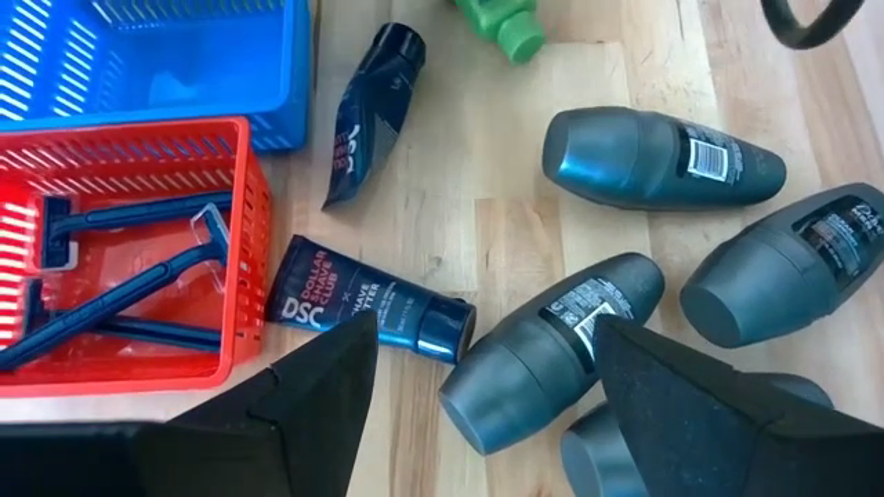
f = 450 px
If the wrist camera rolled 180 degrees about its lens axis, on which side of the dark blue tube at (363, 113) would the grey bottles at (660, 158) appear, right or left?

Left.

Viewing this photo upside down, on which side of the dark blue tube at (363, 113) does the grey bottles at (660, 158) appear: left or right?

Left.

